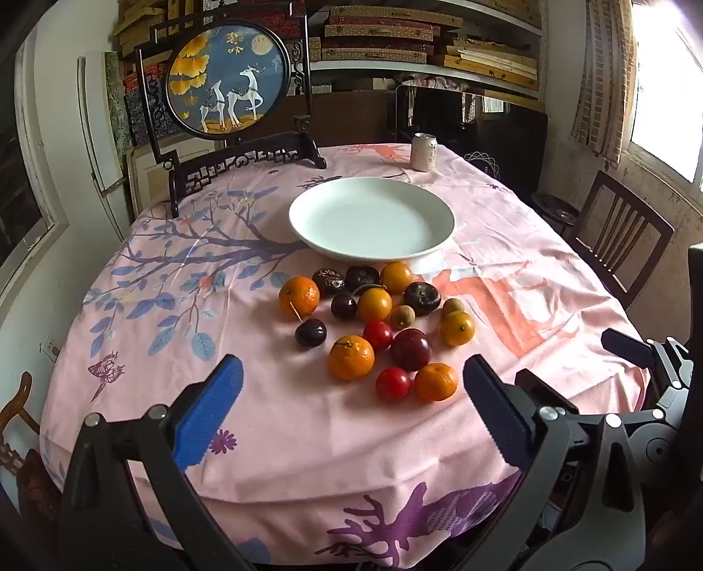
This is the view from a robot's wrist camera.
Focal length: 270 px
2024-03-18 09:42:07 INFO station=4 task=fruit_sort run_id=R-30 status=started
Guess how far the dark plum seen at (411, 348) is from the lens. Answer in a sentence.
Measured from the camera, the dark plum seen at (411, 348) is 0.230 meters away.

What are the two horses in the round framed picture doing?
They're deer, not horses; they're standing.

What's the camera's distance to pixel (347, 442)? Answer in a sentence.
The z-distance from the camera to pixel (347, 442) is 0.190 meters.

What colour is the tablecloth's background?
The tablecloth's background is pink.

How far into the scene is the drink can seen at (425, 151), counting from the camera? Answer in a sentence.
The distance between the lens and the drink can seen at (425, 151) is 0.579 meters.

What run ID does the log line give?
The run ID in the log line is R-30.

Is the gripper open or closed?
The gripper is open.

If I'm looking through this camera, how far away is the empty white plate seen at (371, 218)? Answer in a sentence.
The empty white plate seen at (371, 218) has a depth from the camera of 0.432 meters.

